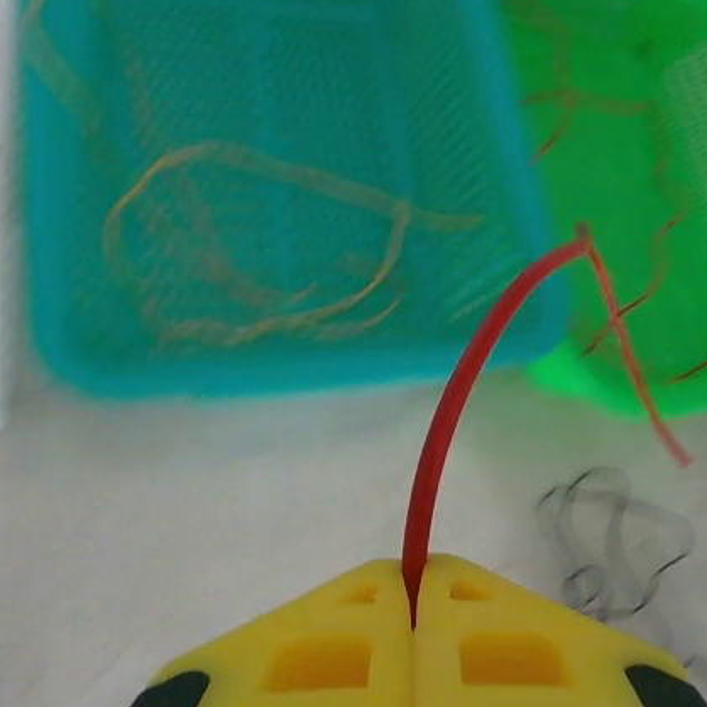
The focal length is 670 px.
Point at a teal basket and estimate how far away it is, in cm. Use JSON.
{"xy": [284, 190], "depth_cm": 44.2}
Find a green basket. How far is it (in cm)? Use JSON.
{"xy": [672, 139], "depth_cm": 57.8}
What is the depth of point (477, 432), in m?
0.442
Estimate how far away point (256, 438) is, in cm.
39.2
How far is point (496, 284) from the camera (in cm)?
39.6
